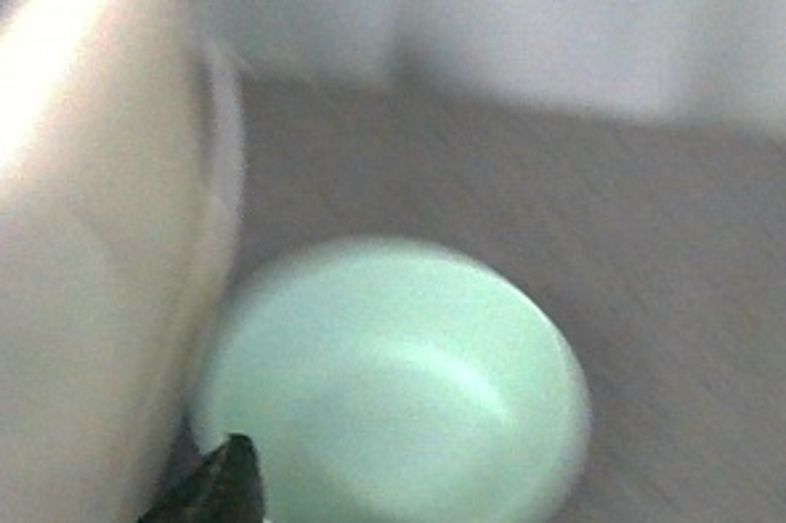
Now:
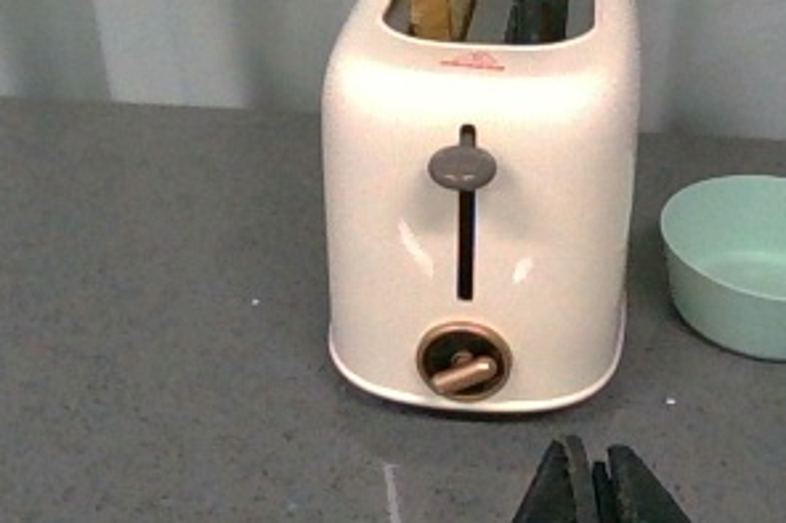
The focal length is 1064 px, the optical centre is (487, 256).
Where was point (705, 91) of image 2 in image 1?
[437, 27]
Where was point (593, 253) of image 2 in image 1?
out of view
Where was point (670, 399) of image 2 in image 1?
out of view
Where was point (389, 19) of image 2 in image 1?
out of view
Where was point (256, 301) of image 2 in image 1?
out of view
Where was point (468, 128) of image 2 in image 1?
out of view
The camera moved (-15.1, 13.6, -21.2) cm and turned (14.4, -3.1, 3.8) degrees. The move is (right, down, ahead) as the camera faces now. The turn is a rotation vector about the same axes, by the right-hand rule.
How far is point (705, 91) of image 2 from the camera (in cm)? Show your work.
In image 1: (437, 27)
Lens distortion: small
Corrected for the turn = (437, 27) rotated by (-14.4, 3.1, -3.8) degrees = (489, 300)
Parallax in x = 489 - 705 = -216 px
Pixels from centre = 489 - 487 = 2 px
Depth = (focal length × move right - pixels from centre × move ahead) / parallax = (1064 × (-15.1) - 2 × (-21.2)) / (-216) = (-16066.4 - (-42.4)) / (-216) = -16024 / (-216) = 74.2 cm
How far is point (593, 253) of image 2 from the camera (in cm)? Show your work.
In image 1: out of view, so can't triangulate
Depth ≈ 41.9 cm
